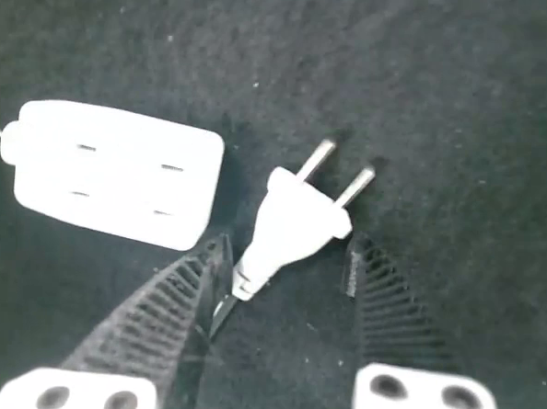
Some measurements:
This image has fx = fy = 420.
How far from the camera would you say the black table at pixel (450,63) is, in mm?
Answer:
approx. 112mm
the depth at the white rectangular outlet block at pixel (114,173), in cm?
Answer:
approx. 10.4cm
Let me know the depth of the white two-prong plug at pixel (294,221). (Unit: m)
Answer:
approx. 0.114m
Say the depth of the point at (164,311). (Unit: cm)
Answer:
approx. 9.7cm
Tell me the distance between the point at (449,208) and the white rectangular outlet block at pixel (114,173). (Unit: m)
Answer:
approx. 0.091m
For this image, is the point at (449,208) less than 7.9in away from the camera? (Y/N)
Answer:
Y
